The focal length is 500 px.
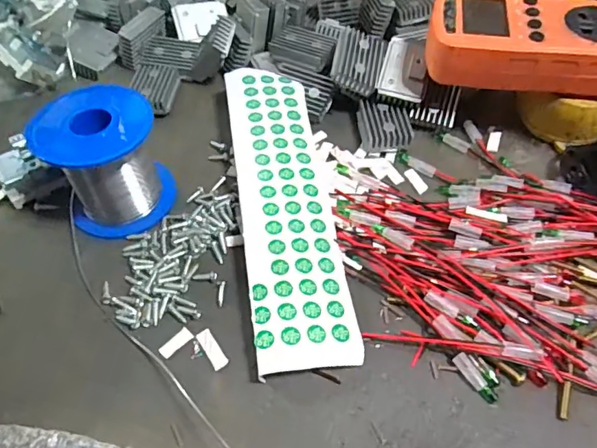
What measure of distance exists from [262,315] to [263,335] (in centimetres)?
1.1

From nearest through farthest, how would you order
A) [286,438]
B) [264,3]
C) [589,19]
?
[286,438]
[589,19]
[264,3]

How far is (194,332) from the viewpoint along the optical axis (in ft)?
0.848

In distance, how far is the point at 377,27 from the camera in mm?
425

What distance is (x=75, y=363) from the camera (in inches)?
9.91

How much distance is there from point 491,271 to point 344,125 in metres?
0.151

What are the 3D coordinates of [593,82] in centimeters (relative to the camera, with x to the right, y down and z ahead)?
(18.2, -8.7, 30.7)

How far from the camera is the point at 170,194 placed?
319mm

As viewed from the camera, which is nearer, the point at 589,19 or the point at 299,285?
the point at 299,285

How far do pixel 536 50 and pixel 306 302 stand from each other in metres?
0.204

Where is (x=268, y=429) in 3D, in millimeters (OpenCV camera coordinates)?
(-14, 97, 233)

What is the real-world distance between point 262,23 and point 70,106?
17.2 centimetres

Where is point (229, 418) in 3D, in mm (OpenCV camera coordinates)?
(-33, 92, 236)

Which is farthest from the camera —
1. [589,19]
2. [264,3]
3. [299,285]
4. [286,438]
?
[264,3]

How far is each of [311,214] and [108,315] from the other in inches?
4.88

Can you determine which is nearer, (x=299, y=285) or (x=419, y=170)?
(x=299, y=285)

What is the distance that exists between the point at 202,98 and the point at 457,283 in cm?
24.0

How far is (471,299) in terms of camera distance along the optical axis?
0.261 m

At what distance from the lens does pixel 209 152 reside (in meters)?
0.349

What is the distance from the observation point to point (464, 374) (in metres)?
0.245

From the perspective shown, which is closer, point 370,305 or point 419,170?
point 370,305

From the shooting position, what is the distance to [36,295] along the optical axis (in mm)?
276

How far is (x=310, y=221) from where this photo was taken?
28.5 centimetres
